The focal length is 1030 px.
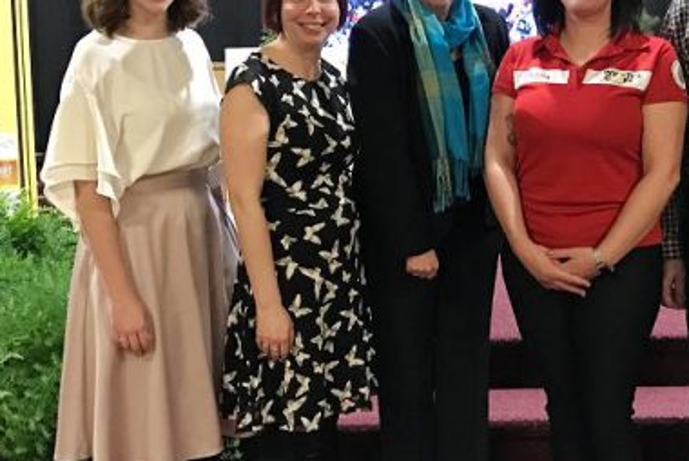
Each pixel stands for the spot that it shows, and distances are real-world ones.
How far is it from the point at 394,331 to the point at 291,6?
735 millimetres

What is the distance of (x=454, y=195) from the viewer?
222 cm

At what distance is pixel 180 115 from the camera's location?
2155 millimetres

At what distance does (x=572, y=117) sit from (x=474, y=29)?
1.15 ft

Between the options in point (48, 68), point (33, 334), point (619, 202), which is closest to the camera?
point (619, 202)

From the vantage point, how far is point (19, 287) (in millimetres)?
2805

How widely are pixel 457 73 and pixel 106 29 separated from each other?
2.41 ft

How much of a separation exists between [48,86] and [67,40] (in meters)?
0.29

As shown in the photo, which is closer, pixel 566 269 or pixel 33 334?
pixel 566 269

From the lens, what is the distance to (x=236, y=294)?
221 cm

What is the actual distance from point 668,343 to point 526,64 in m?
1.27

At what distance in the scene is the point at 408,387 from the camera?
2322 millimetres

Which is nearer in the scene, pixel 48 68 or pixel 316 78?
pixel 316 78

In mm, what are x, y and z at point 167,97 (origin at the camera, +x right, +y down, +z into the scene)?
(-358, -272, 2141)

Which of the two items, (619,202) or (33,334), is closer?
(619,202)

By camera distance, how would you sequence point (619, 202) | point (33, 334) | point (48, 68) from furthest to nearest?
point (48, 68) → point (33, 334) → point (619, 202)

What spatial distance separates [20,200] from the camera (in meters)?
3.37

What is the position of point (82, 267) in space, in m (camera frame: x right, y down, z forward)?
(-0.54, 0.08, 2.21)

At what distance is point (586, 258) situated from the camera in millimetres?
2015

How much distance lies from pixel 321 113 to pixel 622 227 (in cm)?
65

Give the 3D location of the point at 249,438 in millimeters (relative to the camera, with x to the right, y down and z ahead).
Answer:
(-204, 449, 2248)

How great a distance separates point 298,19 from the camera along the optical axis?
2.07 metres

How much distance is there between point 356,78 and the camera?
2.17 meters
